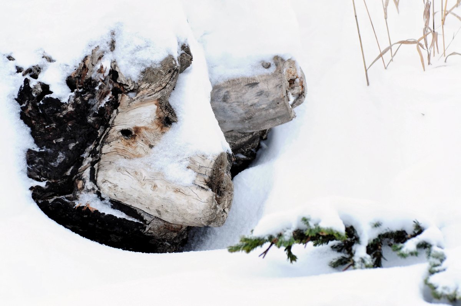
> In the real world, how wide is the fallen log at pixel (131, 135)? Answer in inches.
Roughly 25.1 inches.
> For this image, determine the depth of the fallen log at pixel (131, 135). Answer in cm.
Roughly 132.6 centimeters.
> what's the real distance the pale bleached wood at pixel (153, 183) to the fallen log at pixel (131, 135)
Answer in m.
Roughly 0.123 meters.
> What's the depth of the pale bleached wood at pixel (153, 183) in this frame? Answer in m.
Roughly 1.333 meters.
